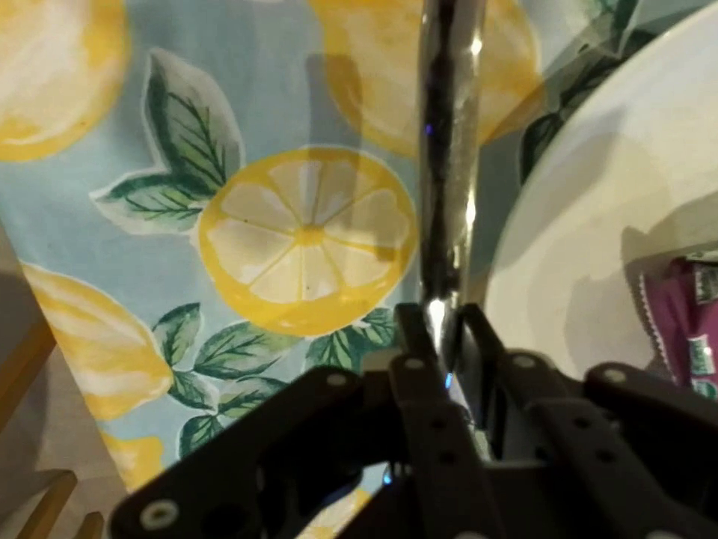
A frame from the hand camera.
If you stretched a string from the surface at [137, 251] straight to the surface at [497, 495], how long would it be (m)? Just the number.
0.153

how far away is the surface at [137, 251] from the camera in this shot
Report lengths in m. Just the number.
0.194

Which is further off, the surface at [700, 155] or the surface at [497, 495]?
surface at [700, 155]

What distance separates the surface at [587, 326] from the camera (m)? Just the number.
0.218

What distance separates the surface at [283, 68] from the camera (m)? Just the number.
0.175

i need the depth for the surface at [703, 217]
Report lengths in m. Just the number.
0.211

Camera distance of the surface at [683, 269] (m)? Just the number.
0.201

